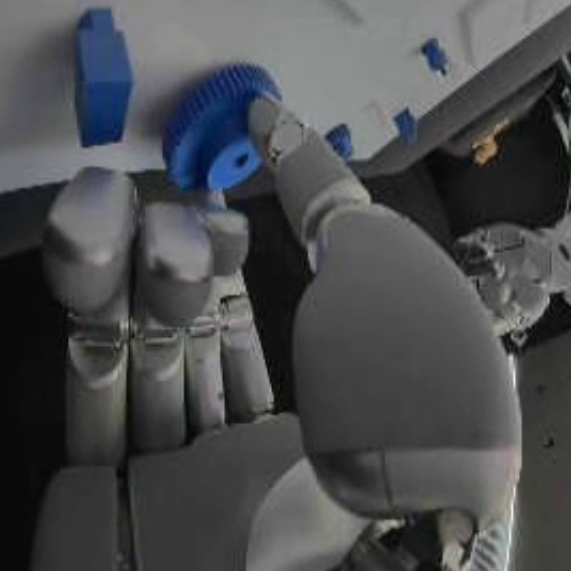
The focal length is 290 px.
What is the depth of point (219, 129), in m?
0.126
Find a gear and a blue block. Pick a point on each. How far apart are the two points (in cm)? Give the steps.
Gear: pixel (214, 129), depth ≈ 12.7 cm
Blue block: pixel (101, 73), depth ≈ 5.5 cm
Offset in the image plane ≈ 1.8 cm
Depth offset = 12.7 - 5.5 = 7.2 cm
Distance = sqrt(offset in the image plane^2 + depth offset^2) = sqrt(1.8^2 + 7.2^2) = 7.4 cm
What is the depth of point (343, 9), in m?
0.107
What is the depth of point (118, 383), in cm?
7.7
